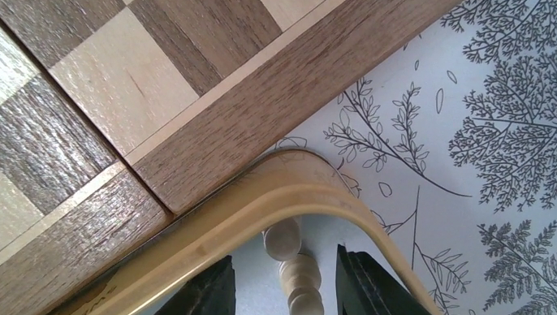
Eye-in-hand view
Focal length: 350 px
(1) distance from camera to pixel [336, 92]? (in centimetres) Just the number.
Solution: 10.2
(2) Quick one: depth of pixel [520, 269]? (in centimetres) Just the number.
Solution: 14.6
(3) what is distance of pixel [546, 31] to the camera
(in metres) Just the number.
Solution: 0.124
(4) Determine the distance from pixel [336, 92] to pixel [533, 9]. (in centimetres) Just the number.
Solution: 8.6
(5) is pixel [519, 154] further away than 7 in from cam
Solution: no
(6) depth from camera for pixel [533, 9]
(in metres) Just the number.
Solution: 0.122
